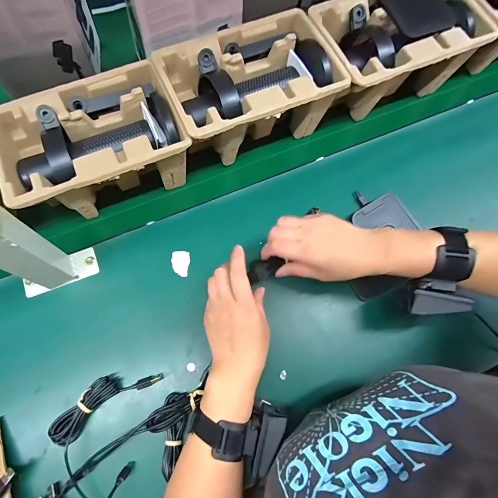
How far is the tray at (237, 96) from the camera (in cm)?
45.1
